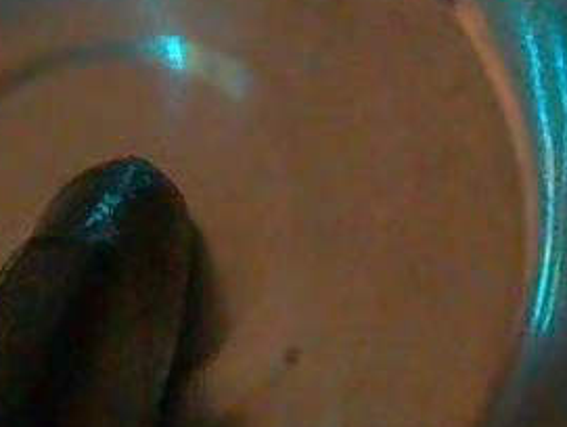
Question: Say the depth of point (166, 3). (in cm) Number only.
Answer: 12.6

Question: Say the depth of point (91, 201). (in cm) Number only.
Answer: 9.2

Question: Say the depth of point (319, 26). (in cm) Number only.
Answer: 11.9

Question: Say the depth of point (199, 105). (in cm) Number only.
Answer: 12.0

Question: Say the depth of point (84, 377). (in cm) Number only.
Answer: 7.0

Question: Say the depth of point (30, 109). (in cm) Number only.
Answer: 12.6

